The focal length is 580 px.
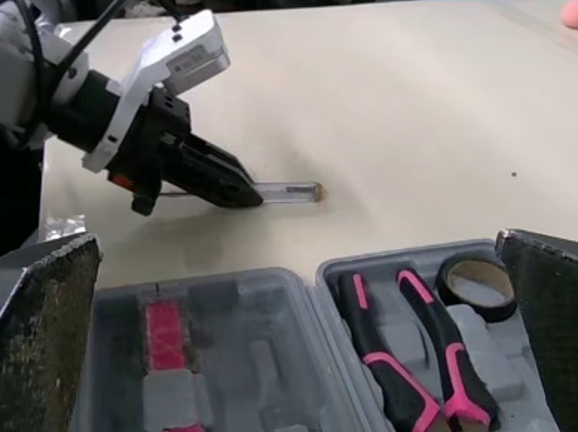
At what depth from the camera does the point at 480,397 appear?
0.27m

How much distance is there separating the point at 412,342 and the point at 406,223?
11.4 cm

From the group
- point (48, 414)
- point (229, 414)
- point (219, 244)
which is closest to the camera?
point (48, 414)

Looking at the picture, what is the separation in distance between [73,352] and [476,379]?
23.4cm

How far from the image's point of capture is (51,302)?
0.08 metres

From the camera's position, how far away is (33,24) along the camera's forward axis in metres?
0.32

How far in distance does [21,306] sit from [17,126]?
0.994 ft

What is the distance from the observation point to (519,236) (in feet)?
0.33

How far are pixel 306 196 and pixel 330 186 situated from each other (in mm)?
25

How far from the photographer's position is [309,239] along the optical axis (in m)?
0.37

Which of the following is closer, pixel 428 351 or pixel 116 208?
pixel 428 351

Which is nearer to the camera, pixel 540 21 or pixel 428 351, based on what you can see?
pixel 428 351

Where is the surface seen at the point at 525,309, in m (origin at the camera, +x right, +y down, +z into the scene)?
(0.039, 0.015, 0.098)

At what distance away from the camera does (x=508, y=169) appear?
457 millimetres

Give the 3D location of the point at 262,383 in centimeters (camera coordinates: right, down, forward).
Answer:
(-1.3, 8.1, 28.1)

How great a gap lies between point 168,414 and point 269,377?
53mm

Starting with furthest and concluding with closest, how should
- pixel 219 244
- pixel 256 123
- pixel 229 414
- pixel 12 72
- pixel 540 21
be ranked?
pixel 540 21 → pixel 256 123 → pixel 219 244 → pixel 12 72 → pixel 229 414

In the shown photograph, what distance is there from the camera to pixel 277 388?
0.28m

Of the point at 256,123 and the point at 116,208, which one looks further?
the point at 256,123

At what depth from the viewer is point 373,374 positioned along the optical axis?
0.28 metres

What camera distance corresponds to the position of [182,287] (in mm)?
319

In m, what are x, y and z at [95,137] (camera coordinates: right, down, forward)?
(-0.115, -0.047, 0.338)

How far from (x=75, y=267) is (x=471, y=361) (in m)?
0.24
